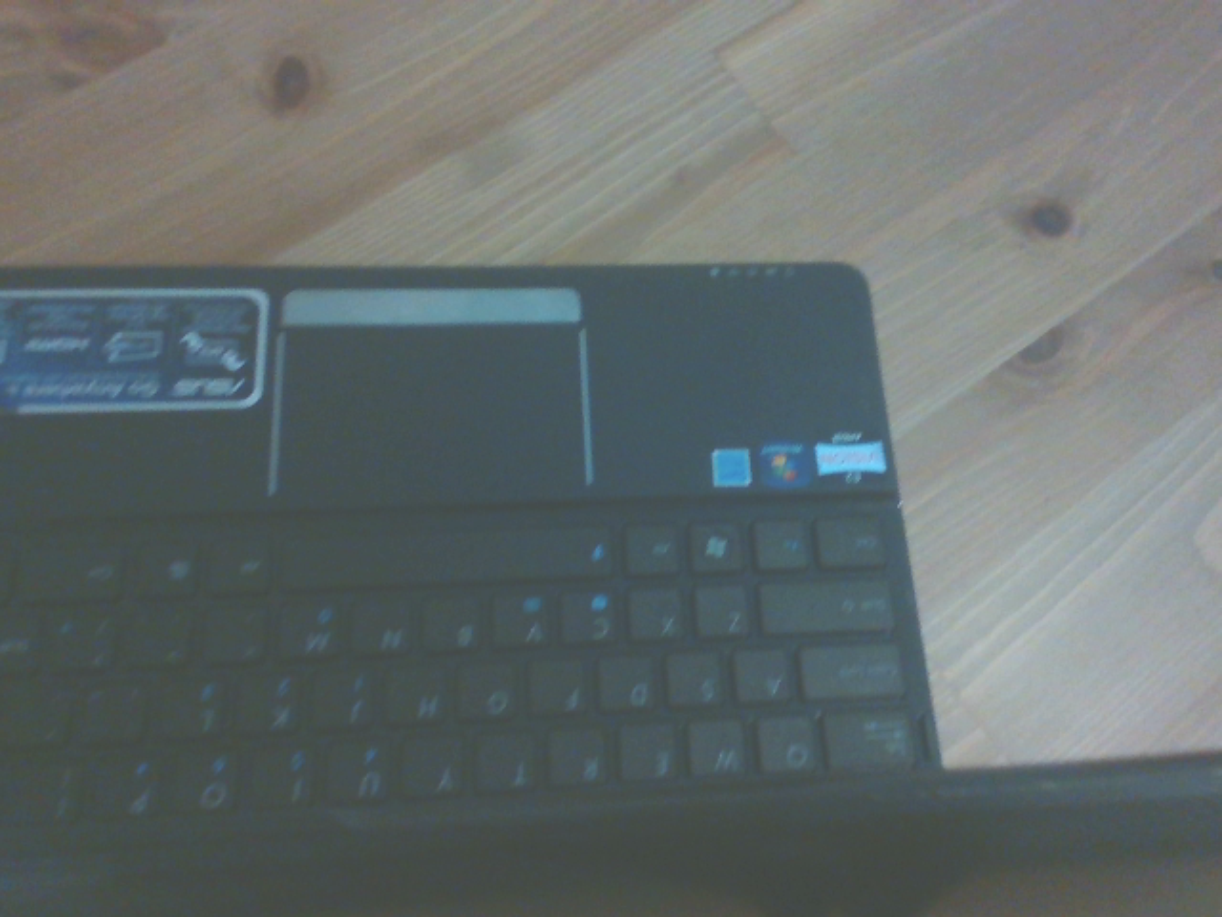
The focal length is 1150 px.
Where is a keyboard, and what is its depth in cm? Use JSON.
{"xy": [319, 572], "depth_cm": 30.7}
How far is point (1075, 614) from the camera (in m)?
0.342
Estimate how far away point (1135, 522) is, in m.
0.353
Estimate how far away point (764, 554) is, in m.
0.321
